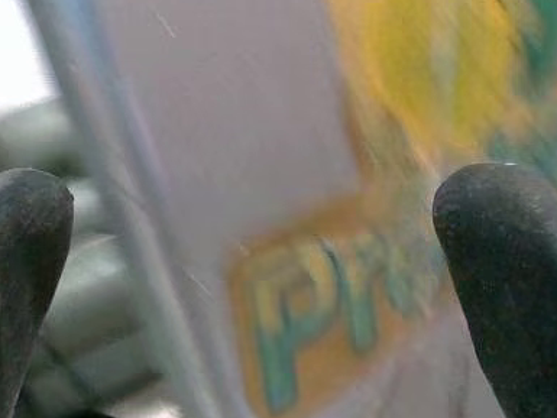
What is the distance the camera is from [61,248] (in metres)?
0.096

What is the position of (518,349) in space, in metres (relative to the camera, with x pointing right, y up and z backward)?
(0.031, -0.018, -0.081)

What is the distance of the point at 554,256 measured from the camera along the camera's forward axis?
2.89 inches

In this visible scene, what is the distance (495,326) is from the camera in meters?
0.087

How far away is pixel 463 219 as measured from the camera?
9.2 cm

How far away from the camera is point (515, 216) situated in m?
0.082

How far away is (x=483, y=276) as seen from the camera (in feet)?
0.289

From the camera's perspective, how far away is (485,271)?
0.287 feet

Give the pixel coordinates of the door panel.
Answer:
[405,151]

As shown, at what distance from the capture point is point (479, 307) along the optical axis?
0.299 ft
